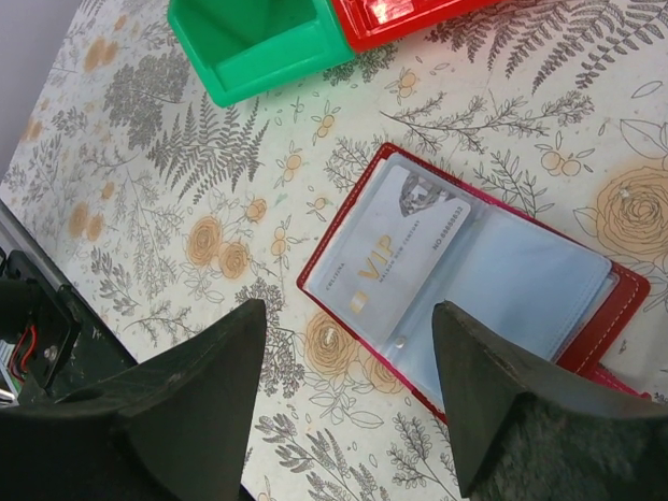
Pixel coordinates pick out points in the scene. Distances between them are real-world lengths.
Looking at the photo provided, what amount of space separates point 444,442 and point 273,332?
0.420 feet

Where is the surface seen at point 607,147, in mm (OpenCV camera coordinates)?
(126, -47, 208)

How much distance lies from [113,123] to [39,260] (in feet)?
0.57

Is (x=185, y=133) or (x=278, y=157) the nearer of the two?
(x=278, y=157)

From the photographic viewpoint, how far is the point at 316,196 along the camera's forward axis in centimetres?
30.6

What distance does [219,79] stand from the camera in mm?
330

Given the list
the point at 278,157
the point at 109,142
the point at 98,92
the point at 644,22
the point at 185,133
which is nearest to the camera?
the point at 644,22

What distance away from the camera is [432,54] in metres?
0.28

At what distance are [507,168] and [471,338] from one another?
154 mm

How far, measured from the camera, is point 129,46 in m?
0.52

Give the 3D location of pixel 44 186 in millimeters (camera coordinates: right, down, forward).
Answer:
(-349, -77, 570)

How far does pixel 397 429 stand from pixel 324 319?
7.7cm

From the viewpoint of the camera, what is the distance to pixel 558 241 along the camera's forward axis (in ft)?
0.66

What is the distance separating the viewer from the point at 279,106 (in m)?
0.35

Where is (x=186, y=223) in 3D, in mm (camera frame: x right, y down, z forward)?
(-120, -22, 383)

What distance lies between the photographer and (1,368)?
0.52m

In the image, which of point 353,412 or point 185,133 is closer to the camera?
point 353,412

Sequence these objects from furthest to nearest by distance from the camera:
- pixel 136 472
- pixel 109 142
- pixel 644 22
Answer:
pixel 109 142 > pixel 644 22 > pixel 136 472

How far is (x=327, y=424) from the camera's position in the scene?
0.861ft

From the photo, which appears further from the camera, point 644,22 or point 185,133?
point 185,133

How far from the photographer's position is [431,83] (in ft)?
0.90

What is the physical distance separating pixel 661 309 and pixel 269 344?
21.4 cm

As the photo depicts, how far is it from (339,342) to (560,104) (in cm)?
17.2
